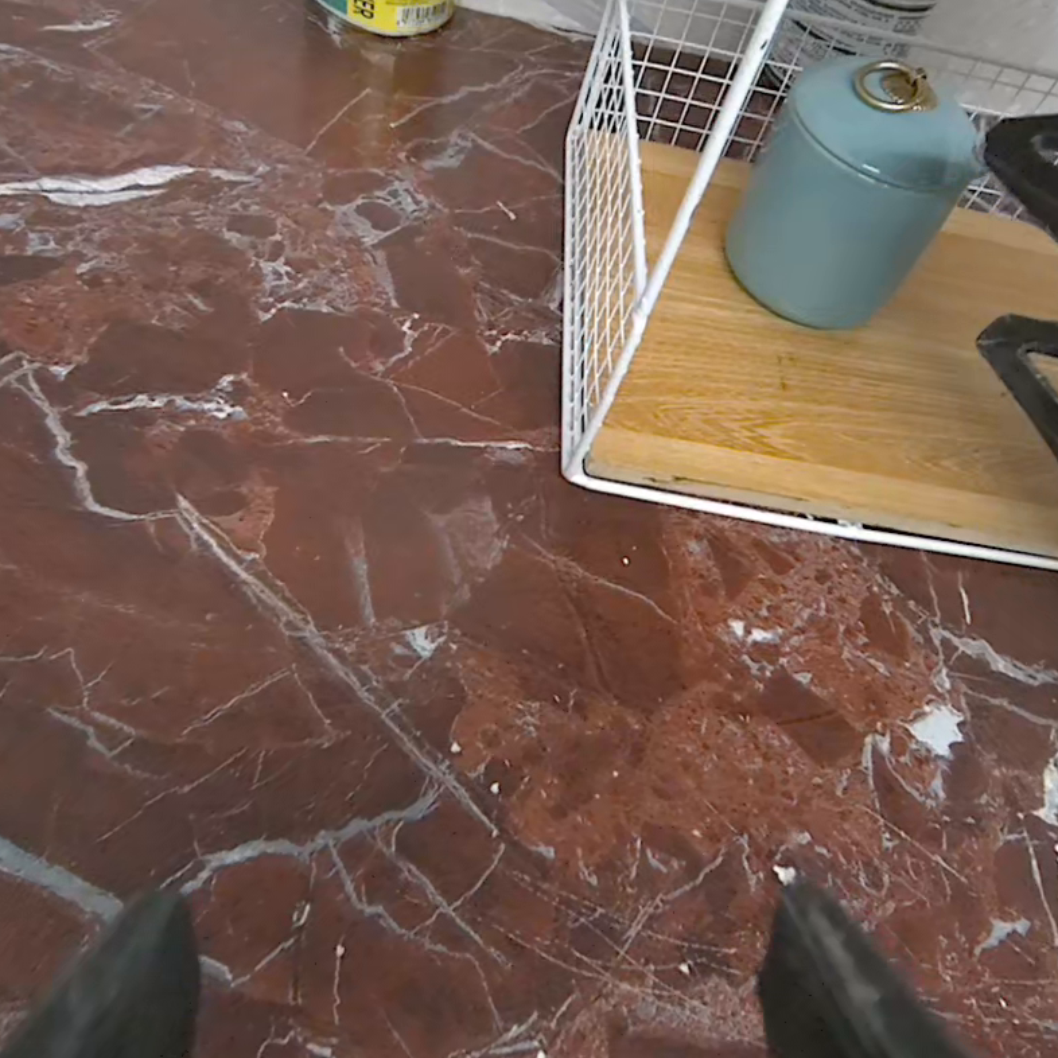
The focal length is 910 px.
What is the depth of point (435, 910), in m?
0.242
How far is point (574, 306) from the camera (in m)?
0.372
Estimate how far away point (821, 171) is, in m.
0.334
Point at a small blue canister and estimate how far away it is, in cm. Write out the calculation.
Position in the image: (864, 170)
Edge pixels: (769, 135), (925, 247)
Span in pixels = sqrt((925 - 769)^2 + (247 - 135)^2) = 192 px
Real span ≈ 7.1 cm
Distance from the camera = focal length * real span / span in pixels = 910 * 7.1 / 192 = 33.7 cm
